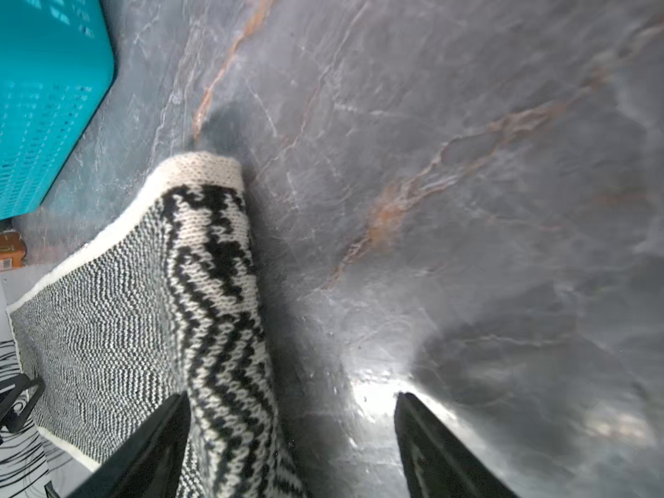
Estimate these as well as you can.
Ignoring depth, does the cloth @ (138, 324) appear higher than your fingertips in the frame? Yes.
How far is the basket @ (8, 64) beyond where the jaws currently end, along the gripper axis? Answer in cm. Approximately 10.7 cm.
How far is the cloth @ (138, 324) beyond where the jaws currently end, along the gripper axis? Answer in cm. Approximately 10.1 cm.
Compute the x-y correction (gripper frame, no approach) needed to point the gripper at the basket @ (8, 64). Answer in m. Go 0.151 m left and 0.103 m up.
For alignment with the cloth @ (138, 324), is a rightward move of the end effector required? No
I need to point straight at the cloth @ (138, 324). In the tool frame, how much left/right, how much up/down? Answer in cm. It's 11.8 cm left and 5.4 cm down in the gripper's frame.
